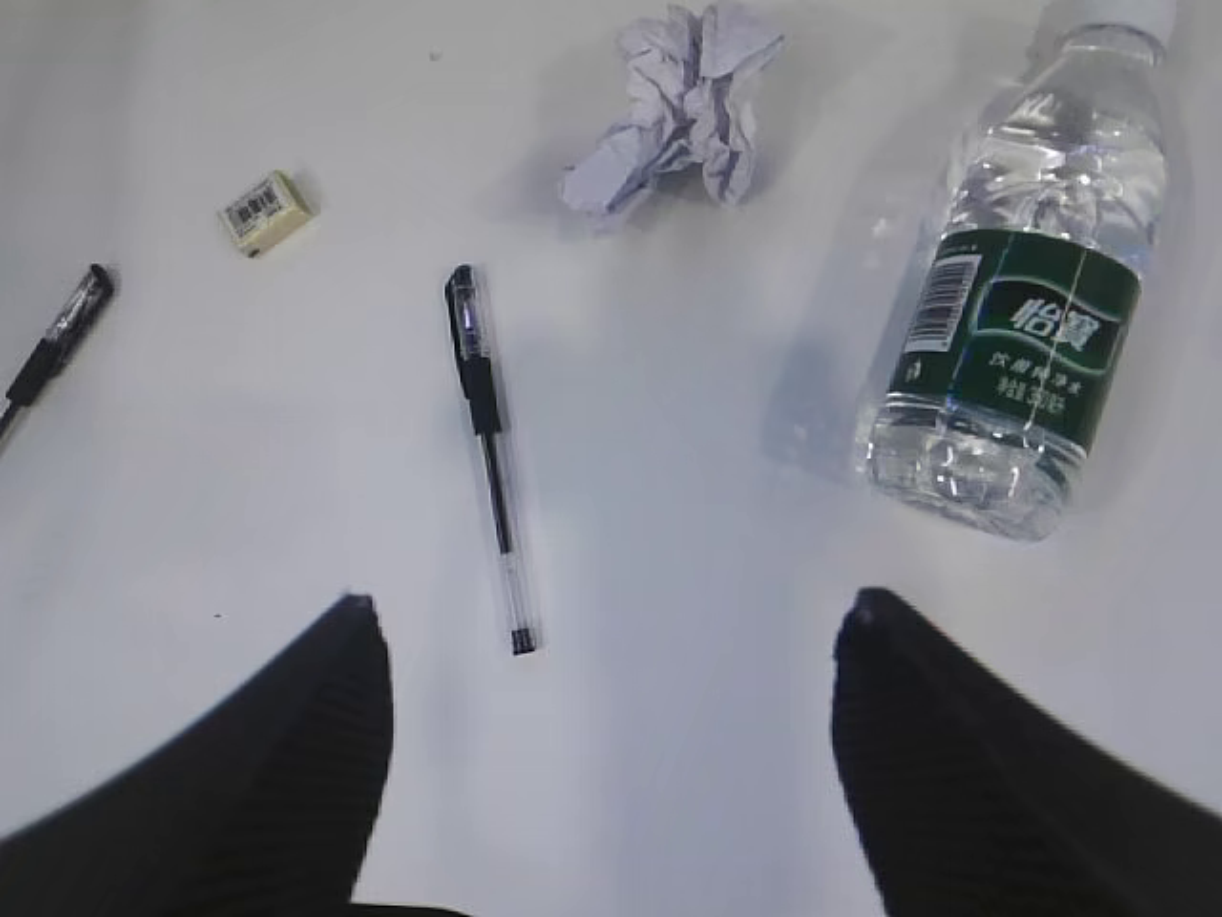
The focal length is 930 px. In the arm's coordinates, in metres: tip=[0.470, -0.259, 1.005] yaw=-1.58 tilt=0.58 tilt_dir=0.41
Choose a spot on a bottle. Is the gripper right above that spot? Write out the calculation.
Bottle: pixel (1022, 325)
Spot straight below the gripper: (754, 548)
Offset right in the image ≈ 0.081 m
Offset up in the image ≈ 0.066 m
Image right, in the arm's axes = (cos(yaw), sin(yaw)) = (cos(-1.58), sin(-1.58)) = (-0.009, -1.000)
Image up, in the arm's axes = (-sin(yaw), cos(yaw)) = (1.000, -0.009)
Move = offset right * image right + offset up * image up = 0.081 * (-0.009, -1.000) + 0.066 * (1.000, -0.009) = (0.065, -0.082) m
Target = tip + move = (0.470, -0.259) + (0.065, -0.082) = (0.535, -0.341) m
Length of the move = sqrt(0.065^2 + (-0.082)^2) = 0.105 m
Lined up (within 0.02 m)? 0.105 >= 0.02, so no
